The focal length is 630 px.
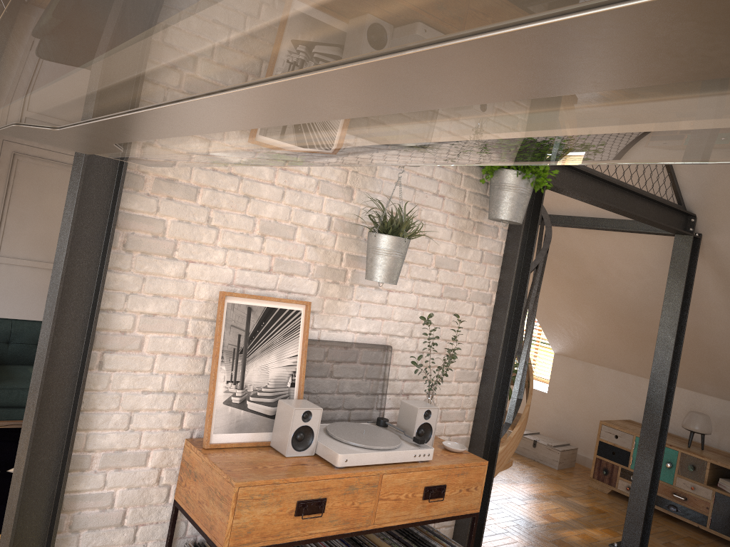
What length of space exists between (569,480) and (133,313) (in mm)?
5197

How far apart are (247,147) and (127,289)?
6.32 ft

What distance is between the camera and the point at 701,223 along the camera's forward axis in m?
4.58

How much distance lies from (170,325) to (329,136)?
2127 mm

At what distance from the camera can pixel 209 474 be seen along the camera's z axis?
221 centimetres

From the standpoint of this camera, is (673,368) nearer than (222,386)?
No

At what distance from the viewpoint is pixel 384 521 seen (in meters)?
2.48

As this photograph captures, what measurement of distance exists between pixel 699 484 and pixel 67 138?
599cm

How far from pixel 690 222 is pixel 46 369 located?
429cm

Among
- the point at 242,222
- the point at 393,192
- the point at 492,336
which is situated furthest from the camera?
the point at 492,336

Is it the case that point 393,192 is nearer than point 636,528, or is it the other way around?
point 393,192

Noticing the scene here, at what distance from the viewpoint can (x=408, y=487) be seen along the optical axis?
2544 mm

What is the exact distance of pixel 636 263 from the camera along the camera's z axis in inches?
209

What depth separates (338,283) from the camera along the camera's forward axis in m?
2.80

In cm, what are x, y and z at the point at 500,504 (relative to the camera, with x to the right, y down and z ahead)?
(109, 208, 510)

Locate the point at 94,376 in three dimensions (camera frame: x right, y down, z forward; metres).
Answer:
(-0.94, 0.45, 2.20)

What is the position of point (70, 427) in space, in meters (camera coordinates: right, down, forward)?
(-0.98, 0.60, 2.10)

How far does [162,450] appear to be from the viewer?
2.38 metres

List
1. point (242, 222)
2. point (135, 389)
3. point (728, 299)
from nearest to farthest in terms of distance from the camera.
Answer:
1. point (135, 389)
2. point (242, 222)
3. point (728, 299)

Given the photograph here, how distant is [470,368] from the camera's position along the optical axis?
11.1ft

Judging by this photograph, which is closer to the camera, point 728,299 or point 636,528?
point 636,528

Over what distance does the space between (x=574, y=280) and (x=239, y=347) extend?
4384 mm

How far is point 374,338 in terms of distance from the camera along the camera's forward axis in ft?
9.70
